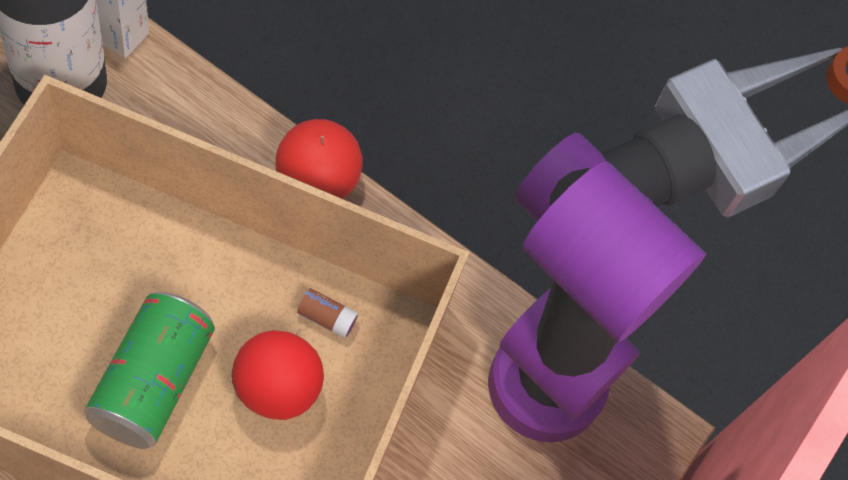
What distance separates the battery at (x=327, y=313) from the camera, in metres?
Roughly 1.18 meters from the viewpoint.

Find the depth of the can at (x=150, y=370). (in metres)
1.09 meters from the camera.

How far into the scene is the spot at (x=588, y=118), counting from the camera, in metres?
Maybe 2.42 meters.

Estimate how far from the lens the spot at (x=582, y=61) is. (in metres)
It's about 2.47 meters away.

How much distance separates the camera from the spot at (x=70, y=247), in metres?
Approximately 1.20 meters.

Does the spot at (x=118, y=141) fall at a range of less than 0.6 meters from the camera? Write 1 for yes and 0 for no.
0

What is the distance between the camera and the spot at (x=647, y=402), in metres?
Depth: 1.21 meters.

